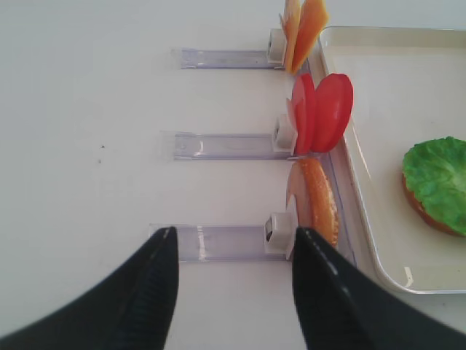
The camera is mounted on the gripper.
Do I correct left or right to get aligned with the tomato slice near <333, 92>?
I'd say right.
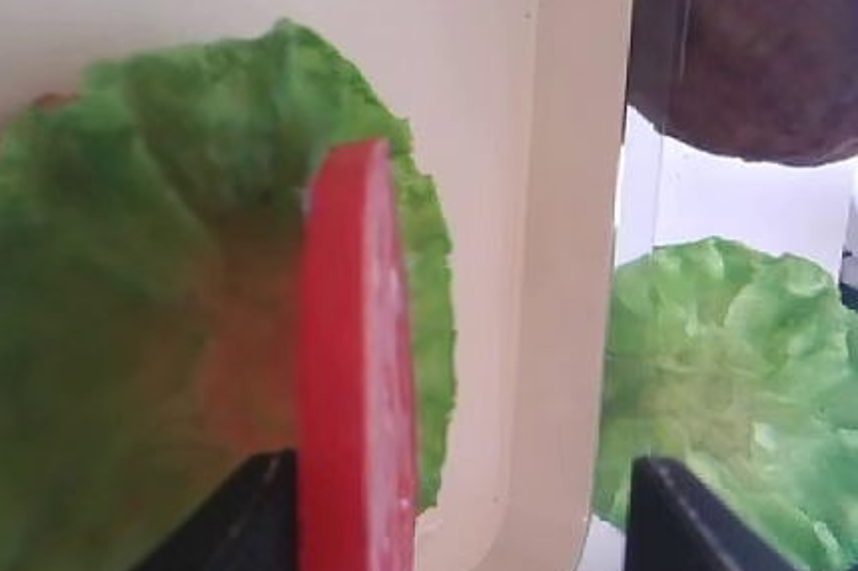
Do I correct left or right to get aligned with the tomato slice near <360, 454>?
I'd say left.
